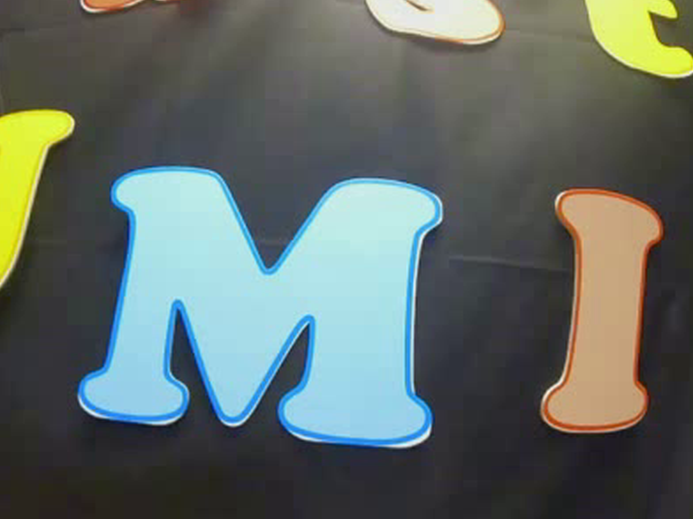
Input: Is the surface at (253, 276) nearer to the camera than the surface at (290, 22), or the other way round? Use a full sentence.
Output: Weighing the surface at (290, 22) against the surface at (253, 276) for camera distance, the nearer is the surface at (253, 276).
Input: How much distance separates the camera from the surface at (230, 48)? Use a full sentence.
Output: The z-distance from the camera to the surface at (230, 48) is 62.9 cm.
Input: Depth of the surface at (20, 195) from the viewer? Use a full sentence.
Output: The photo places the surface at (20, 195) at a depth of 54.9 cm.
